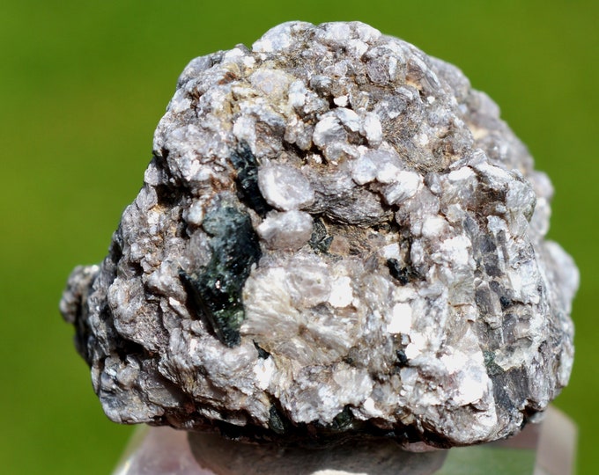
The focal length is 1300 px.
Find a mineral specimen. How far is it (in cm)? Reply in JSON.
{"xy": [332, 254], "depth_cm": 13.4}
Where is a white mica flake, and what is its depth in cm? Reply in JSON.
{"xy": [284, 186], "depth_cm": 13.2}
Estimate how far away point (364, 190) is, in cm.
13.4
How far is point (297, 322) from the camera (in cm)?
13.3
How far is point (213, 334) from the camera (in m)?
0.133
